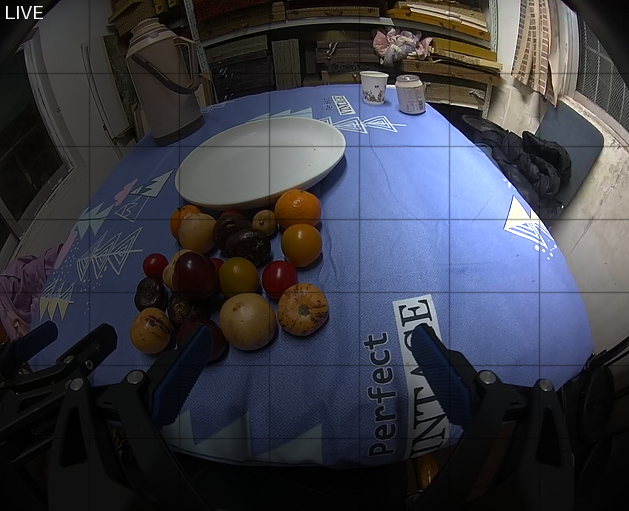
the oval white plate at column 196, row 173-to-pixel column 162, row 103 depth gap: 8.6 centimeters
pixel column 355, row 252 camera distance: 23.2 centimeters
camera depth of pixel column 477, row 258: 21.0 centimeters
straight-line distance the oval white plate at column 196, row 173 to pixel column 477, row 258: 40.5 centimeters
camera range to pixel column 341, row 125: 42.5 centimeters
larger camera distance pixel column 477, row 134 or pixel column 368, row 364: pixel column 477, row 134
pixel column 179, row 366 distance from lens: 7.5 centimeters
